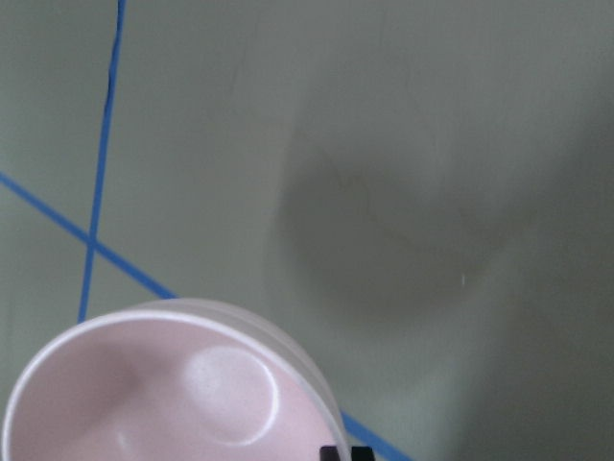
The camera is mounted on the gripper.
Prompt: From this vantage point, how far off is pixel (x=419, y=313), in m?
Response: Pixel (x=419, y=313) sits about 0.231 metres away.

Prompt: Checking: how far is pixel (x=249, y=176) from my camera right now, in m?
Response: About 0.280 metres.

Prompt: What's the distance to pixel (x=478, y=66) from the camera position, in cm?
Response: Its depth is about 20.2 centimetres.

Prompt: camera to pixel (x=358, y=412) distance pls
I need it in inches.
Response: It's 10.2 inches away.

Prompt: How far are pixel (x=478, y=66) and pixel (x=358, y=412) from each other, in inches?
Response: It's about 7.7 inches.

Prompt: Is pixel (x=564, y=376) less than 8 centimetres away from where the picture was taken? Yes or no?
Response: no

